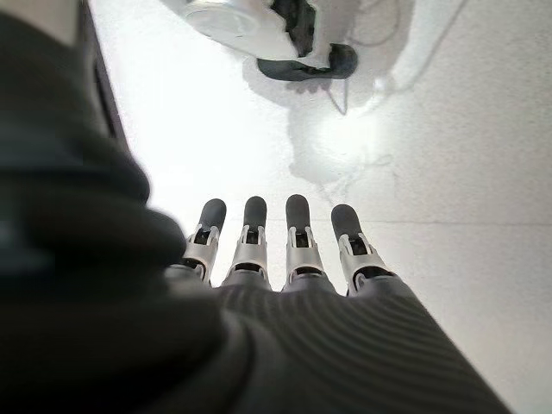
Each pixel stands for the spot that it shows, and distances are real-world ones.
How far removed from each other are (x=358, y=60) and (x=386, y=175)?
0.209 meters

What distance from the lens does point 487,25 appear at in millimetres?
379

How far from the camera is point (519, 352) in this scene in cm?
56.3

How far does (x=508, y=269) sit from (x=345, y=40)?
54.1cm

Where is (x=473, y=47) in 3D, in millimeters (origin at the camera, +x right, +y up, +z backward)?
(341, 251, -394)

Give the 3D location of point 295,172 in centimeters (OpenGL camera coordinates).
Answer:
(8.7, 7.6, -53.8)

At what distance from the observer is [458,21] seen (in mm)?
385

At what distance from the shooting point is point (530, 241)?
1.567ft

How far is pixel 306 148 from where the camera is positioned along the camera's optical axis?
1.682 ft

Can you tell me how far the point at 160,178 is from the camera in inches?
24.74

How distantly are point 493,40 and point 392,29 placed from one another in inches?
6.01

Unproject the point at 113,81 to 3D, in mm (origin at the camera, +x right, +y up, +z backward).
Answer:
(-307, 278, -562)

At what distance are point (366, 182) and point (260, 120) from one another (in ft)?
0.803

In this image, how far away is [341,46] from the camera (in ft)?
1.385

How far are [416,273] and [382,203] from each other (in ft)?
0.584

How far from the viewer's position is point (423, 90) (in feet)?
1.409

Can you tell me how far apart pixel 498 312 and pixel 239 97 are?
27.91 inches

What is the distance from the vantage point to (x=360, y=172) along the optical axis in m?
0.500
